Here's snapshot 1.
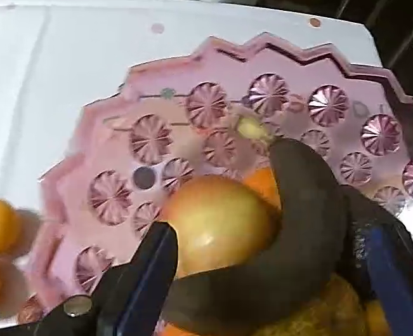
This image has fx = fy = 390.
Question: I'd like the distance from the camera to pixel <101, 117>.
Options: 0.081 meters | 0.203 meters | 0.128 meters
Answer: 0.203 meters

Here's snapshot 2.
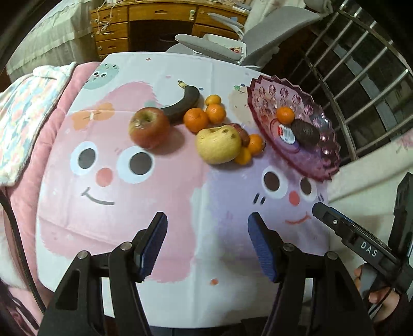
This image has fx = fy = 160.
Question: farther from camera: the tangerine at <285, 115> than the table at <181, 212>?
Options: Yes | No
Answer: Yes

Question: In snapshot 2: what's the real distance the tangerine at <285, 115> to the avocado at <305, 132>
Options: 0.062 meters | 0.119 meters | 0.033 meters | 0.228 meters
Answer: 0.062 meters

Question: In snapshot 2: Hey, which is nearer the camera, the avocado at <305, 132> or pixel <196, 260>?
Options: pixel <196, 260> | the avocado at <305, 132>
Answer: pixel <196, 260>

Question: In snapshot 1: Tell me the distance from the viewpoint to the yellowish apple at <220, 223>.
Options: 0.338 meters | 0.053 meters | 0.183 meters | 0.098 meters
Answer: 0.183 meters

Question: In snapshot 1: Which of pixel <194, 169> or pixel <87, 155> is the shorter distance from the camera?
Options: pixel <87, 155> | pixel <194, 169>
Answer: pixel <87, 155>

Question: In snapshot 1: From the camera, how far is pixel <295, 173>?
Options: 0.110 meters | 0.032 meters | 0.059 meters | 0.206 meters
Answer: 0.206 meters

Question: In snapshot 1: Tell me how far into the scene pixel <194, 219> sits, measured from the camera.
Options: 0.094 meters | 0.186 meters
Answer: 0.186 meters

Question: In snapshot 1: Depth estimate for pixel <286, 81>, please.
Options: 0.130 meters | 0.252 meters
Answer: 0.252 meters

